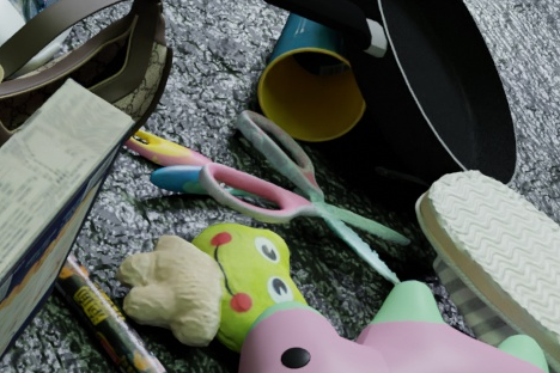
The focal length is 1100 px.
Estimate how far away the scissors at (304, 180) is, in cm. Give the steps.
Edge pixels: (235, 123), (408, 243)
True size parallel to the image plane: about 14.1 cm
Size in pixels = sqrt((408 - 235)^2 + (243 - 123)^2) = 211 px
Distance = focal length * true size / size in pixels = 1100 * 14.1 / 211 = 73.5 cm
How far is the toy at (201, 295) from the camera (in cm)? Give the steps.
Edge pixels: (123, 304), (307, 304)
True size parallel to the image plane: about 10.8 cm
Size in pixels = 307 - 123 = 184 px
Distance = focal length * true size / size in pixels = 1100 * 10.8 / 184 = 64.6 cm
